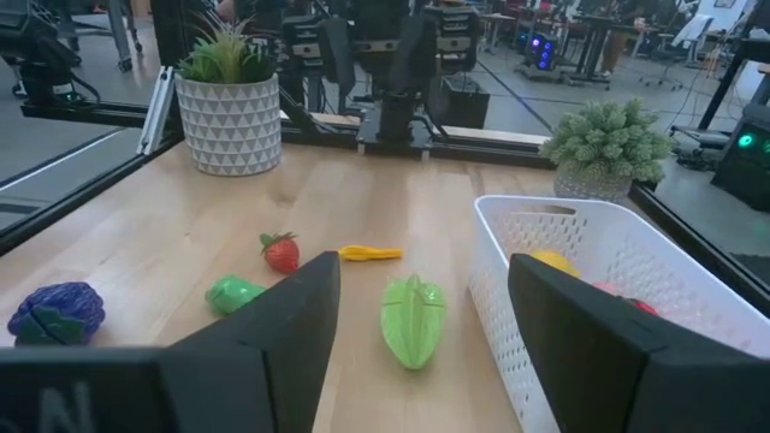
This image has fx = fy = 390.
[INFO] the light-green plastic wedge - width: 1.8 inches
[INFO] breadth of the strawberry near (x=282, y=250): 1.3 inches
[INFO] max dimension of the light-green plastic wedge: 2.7 inches
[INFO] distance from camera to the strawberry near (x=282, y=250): 14.2 inches
